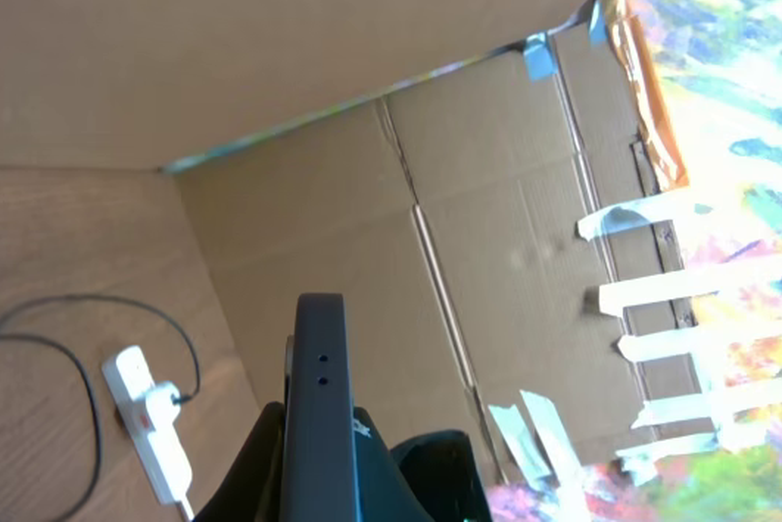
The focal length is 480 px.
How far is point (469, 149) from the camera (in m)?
0.880
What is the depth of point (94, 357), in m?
0.594
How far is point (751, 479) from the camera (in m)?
0.900
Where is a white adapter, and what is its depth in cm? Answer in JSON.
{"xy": [148, 406], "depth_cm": 58.4}
